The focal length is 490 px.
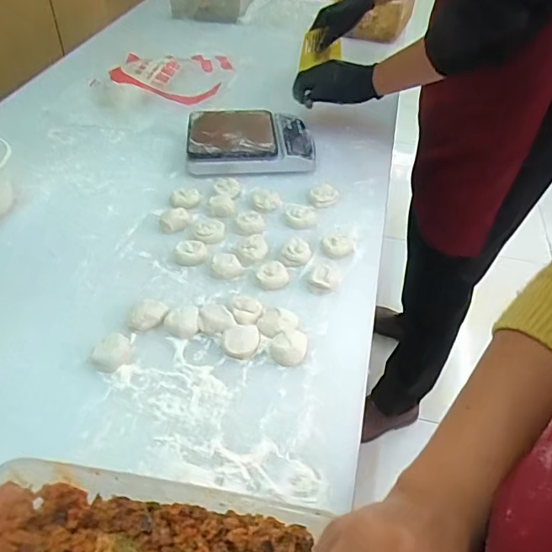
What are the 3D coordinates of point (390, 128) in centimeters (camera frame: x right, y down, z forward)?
(22.0, -28.2, 94.2)

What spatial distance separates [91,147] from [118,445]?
1.974 ft

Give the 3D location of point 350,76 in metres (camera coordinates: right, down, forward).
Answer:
(0.133, -0.356, 0.880)

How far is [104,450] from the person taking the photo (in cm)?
48.3

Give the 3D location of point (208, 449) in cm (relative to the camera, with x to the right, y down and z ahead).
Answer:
(-6.7, 17.1, 48.5)

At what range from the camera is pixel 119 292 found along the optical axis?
641mm

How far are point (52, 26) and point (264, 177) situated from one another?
60.26 inches

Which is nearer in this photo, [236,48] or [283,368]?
[283,368]

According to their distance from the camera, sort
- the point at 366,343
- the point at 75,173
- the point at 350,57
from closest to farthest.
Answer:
the point at 366,343
the point at 75,173
the point at 350,57

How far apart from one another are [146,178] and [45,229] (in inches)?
7.00

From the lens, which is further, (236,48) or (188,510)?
(236,48)

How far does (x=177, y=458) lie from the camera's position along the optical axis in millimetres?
477

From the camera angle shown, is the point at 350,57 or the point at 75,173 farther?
the point at 350,57

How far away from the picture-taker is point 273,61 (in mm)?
1395

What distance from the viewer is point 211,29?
4.578 ft

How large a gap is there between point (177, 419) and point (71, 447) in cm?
10.5

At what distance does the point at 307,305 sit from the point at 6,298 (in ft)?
1.286

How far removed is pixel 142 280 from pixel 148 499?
329mm

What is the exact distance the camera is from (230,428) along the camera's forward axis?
50.3 cm

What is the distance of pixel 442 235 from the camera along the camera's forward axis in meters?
1.115

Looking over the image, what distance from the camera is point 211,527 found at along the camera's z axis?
1.143ft

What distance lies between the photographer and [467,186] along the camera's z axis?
99.8 centimetres

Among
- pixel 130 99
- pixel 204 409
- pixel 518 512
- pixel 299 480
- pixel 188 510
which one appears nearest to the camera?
pixel 518 512
